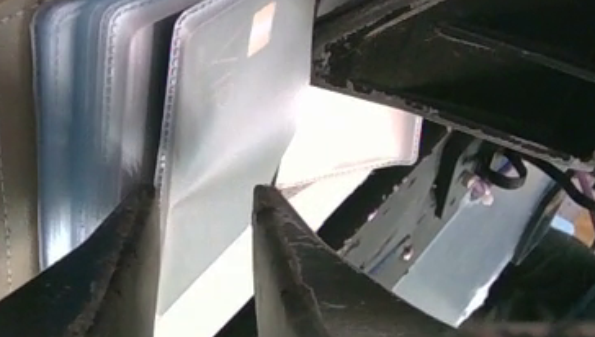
(1) Point (x=4, y=220) and point (x=76, y=56): distance? Answer in cm. Reply in plain English.
Solution: Straight-line distance, point (x=4, y=220) to point (x=76, y=56): 4.1 centimeters.
(2) Can you tell how far point (x=393, y=72) is from the camera? Answer in cm. Reply in plain English.
Solution: From the viewpoint of this photo, point (x=393, y=72) is 19.2 centimeters away.
(3) the depth at point (x=4, y=220)? Answer in cm. Reply in plain English.
Solution: Seen from the camera, point (x=4, y=220) lies at a depth of 13.6 centimeters.
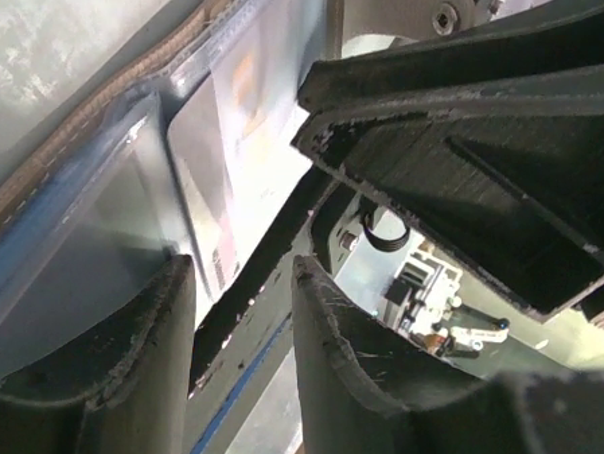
(4) Point (x=561, y=177) and point (x=53, y=326): distance? Answer in cm. Reply in plain English.
Solution: Straight-line distance, point (x=561, y=177) to point (x=53, y=326): 12.5 centimeters.
(5) Can you tell how far point (x=42, y=116) is from the camera? Answer in cm. Reply in plain English.
Solution: From the viewpoint of this photo, point (x=42, y=116) is 9.1 centimeters away.
(6) the depth at point (x=293, y=430)? Answer in cm. Reply in plain English.
Solution: Seen from the camera, point (x=293, y=430) lies at a depth of 59.3 centimeters.
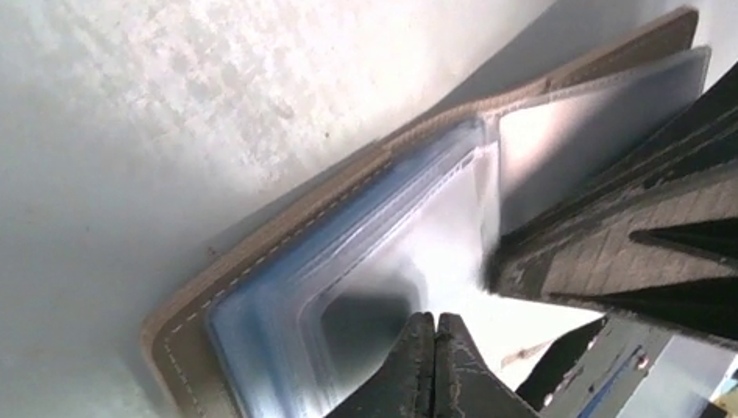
(7) Point (x=423, y=275) and point (x=36, y=251): distance? Answer in cm. Reply in plain English.
Solution: Straight-line distance, point (x=423, y=275) to point (x=36, y=251): 8.0 centimeters.
(8) Can you tell how far point (x=403, y=318) is from the camera? Answer in cm. Reply in plain English.
Solution: From the viewpoint of this photo, point (x=403, y=318) is 15.1 centimeters away.
(9) the depth at point (x=489, y=228)? Answer in cm. Reply in plain English.
Solution: Seen from the camera, point (x=489, y=228) lies at a depth of 16.1 centimeters.
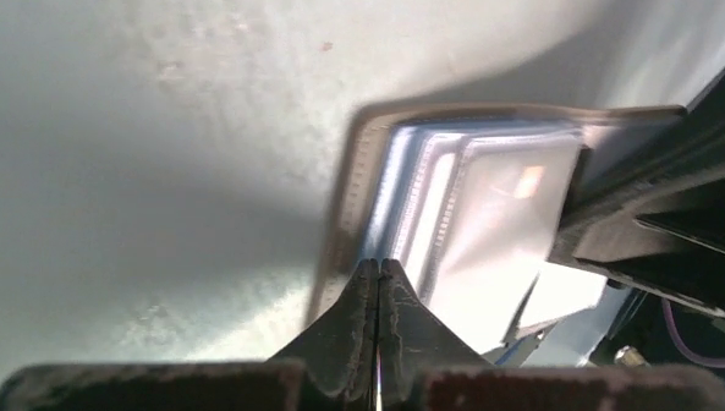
(10) Point (x=95, y=318) and point (x=131, y=118): distance? Answer in cm. Reply in plain English.
Solution: Straight-line distance, point (x=95, y=318) to point (x=131, y=118): 4.1 centimeters.
(11) Can you tell how far point (x=131, y=118) is from the camera? Answer in cm. Reply in plain English.
Solution: From the viewpoint of this photo, point (x=131, y=118) is 8.4 centimeters away.
(12) the depth at point (x=651, y=274)? Answer in cm. Reply in plain English.
Solution: Seen from the camera, point (x=651, y=274) lies at a depth of 19.6 centimeters.
